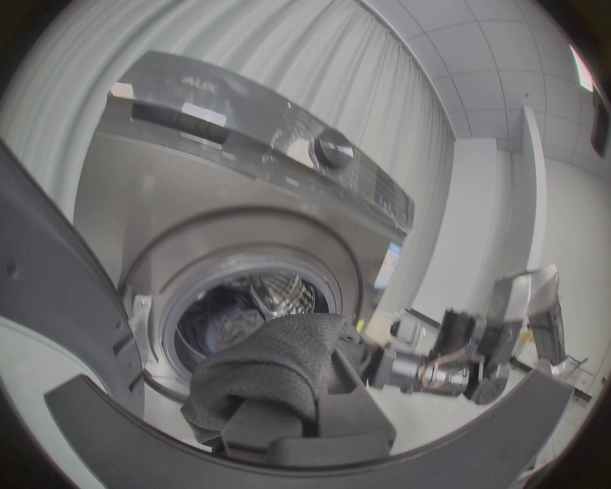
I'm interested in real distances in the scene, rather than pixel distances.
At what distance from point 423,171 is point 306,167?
70.79 inches

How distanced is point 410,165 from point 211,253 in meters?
1.64

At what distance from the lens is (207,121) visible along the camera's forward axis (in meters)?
0.13

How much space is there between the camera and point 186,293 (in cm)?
17.3

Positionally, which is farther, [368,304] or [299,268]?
[368,304]

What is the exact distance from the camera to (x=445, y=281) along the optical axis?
180.6 cm

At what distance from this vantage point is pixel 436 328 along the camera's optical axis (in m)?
1.74

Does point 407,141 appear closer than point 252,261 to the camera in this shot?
No

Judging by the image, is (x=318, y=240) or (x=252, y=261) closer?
(x=252, y=261)

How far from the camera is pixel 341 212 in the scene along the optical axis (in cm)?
24.9

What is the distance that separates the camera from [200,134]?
0.14 m

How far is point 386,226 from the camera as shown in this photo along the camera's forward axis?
0.31m

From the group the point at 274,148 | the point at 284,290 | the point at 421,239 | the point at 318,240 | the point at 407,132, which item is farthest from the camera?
the point at 421,239

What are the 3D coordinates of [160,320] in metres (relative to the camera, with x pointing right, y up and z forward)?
(-0.191, -0.102, 0.163)

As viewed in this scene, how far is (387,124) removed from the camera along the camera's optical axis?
96.3cm

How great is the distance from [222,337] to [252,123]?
472mm

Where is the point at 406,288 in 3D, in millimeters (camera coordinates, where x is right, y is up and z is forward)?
(1243, -543, 1788)

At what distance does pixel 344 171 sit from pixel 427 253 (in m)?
2.31

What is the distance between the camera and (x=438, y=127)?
4.869 ft

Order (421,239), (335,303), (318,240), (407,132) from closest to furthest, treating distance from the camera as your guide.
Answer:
1. (318,240)
2. (335,303)
3. (407,132)
4. (421,239)

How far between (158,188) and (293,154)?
15.6 centimetres

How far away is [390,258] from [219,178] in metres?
0.37

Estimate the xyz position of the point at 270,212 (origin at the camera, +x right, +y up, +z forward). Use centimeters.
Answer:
(-4.3, 4.0, 20.2)
